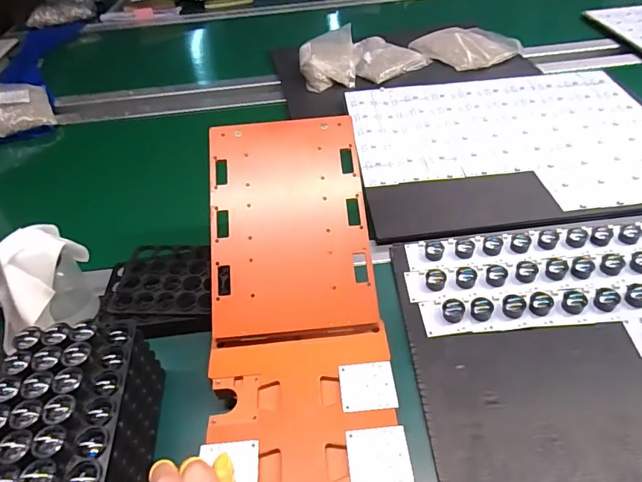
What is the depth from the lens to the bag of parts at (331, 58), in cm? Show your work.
Edge pixels: (348, 23), (348, 88)
Physical size across the line of sight ≈ 12.9 cm
Size in the image = 88 - 23 = 65 px
Focal length ≈ 450 px
Distance from the camera = focal length · physical size / size in the image = 450 · 12.9 / 65 = 89.3 cm
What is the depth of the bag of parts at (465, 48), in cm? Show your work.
Edge pixels: (407, 47), (523, 47)
Physical size across the line of sight ≈ 23.6 cm
Size in the image = 523 - 407 = 116 px
Distance from the camera = focal length · physical size / size in the image = 450 · 23.6 / 116 = 91.6 cm
